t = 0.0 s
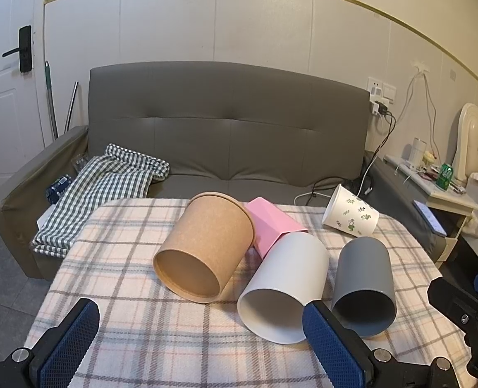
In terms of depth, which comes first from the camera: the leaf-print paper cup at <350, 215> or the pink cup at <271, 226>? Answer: pink cup
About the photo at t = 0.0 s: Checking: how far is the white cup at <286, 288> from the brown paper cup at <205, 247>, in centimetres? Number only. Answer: 7.8
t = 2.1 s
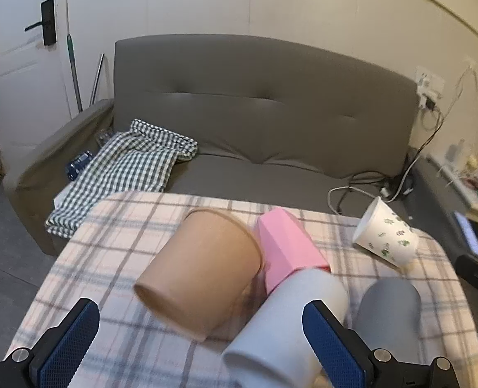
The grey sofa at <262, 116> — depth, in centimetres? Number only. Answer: 85.0
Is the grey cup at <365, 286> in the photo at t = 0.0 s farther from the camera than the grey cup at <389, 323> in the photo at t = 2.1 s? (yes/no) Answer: yes
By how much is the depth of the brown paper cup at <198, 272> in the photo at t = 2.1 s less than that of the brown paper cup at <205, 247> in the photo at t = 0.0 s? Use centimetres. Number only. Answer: 4.2
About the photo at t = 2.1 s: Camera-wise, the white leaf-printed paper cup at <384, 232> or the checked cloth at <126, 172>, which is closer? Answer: white leaf-printed paper cup
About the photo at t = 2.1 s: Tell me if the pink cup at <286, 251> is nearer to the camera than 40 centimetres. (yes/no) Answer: yes
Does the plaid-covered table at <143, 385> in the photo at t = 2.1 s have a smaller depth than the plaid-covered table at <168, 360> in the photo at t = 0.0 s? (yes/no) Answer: yes
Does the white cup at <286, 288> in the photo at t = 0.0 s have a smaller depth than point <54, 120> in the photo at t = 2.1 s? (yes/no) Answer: yes
